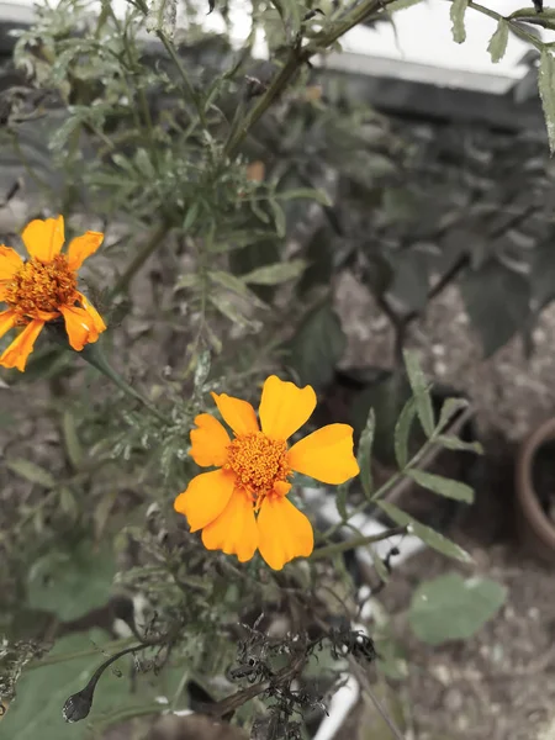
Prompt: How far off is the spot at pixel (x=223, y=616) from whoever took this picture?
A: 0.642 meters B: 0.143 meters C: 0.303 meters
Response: C

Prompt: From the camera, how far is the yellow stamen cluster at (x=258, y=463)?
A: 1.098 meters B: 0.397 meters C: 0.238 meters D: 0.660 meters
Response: C

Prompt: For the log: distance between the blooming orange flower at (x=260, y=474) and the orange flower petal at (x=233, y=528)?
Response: 0.013 meters

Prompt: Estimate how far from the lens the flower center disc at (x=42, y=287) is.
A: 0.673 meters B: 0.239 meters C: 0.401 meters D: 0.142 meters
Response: B

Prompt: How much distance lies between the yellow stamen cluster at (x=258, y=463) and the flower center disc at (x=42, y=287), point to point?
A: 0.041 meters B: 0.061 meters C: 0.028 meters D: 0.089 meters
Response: B

